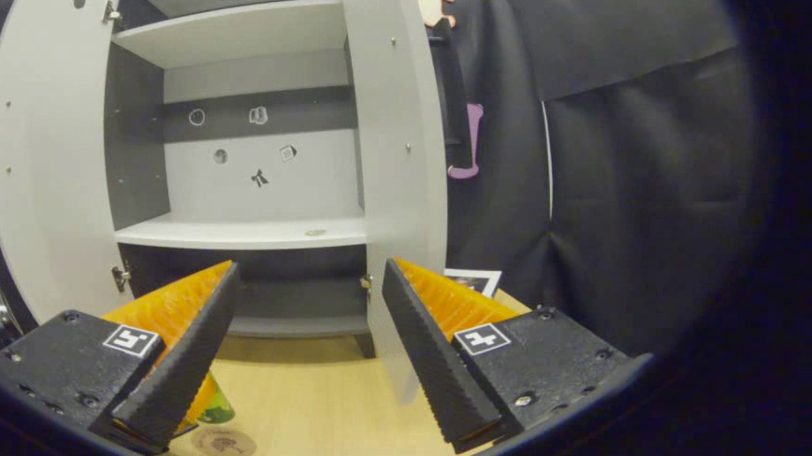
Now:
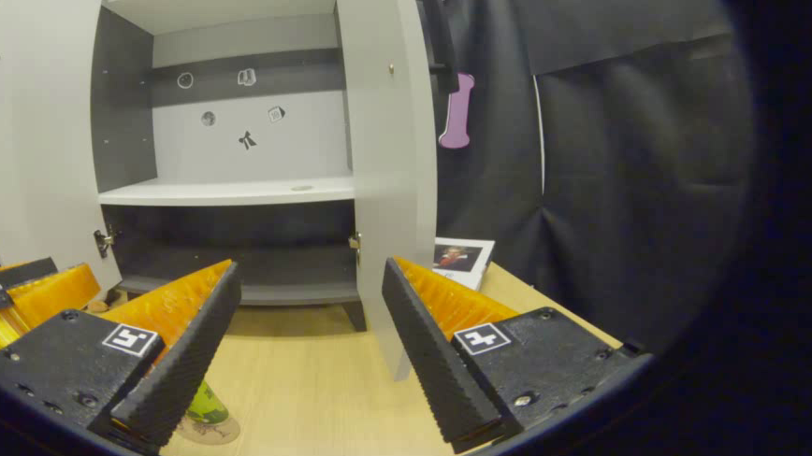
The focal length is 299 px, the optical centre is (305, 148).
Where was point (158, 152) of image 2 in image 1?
[171, 189]
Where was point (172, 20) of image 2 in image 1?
[183, 55]
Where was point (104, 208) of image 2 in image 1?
[121, 246]
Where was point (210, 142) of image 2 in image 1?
[223, 180]
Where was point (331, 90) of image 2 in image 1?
[343, 128]
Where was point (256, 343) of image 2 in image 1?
[270, 370]
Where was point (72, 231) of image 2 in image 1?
[91, 268]
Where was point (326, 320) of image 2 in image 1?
[337, 349]
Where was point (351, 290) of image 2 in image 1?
[362, 322]
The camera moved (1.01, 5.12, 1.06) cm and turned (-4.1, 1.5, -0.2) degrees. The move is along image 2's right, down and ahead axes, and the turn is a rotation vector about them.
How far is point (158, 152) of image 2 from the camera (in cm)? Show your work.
Same point in image 1: (171, 189)
Lens distortion: too large to triangulate
Depth ≈ 72.6 cm
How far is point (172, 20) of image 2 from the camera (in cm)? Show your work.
Same point in image 1: (183, 55)
Lens distortion: too large to triangulate
Depth ≈ 61.2 cm
